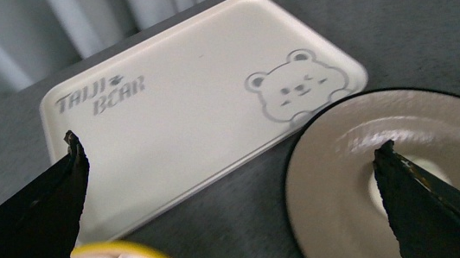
### Operator check: the plate near column 348, row 242 left or right of TCP?
right

### How far ahead along the tool axis is the plate near column 348, row 242 from the TCP in m? Digits only.
0.099

### How far up or down in the gripper frame must the TCP shift to be aligned with the plate near column 348, row 242 in m?
0.178 down

